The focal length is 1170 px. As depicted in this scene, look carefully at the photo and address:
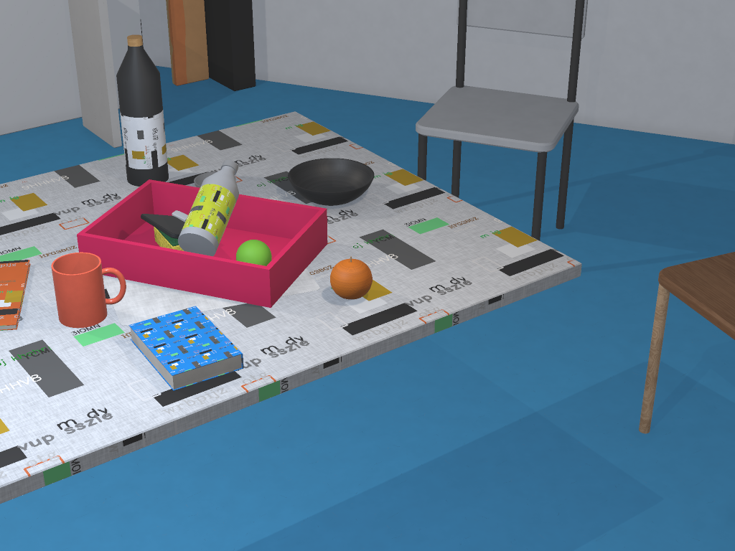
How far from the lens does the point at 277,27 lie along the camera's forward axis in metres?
5.227

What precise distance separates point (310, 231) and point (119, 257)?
34.6 centimetres

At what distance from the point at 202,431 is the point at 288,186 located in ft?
2.715

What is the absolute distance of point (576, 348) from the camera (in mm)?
3357

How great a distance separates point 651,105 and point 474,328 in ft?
5.825

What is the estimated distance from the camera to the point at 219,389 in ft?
5.935

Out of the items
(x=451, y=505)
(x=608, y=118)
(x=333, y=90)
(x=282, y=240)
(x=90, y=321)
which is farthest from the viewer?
(x=333, y=90)

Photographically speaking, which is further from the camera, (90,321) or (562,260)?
(562,260)

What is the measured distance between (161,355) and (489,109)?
214.4 centimetres

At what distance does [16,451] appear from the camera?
1669mm

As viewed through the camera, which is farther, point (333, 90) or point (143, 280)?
point (333, 90)

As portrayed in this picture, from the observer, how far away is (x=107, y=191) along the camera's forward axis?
8.037 ft

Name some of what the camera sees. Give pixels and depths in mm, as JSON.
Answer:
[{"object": "bottle", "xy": [210, 212], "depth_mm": 2062}, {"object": "mug", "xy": [82, 289], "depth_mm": 1936}]

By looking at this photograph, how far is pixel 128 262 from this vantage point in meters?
2.095

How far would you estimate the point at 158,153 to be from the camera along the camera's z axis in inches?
96.55

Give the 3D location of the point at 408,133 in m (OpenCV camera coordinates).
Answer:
(0.166, -0.584, 4.809)

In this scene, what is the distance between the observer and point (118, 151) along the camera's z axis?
4633mm

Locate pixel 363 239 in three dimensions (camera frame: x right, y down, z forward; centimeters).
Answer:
(-0.8, -7.0, 226.0)
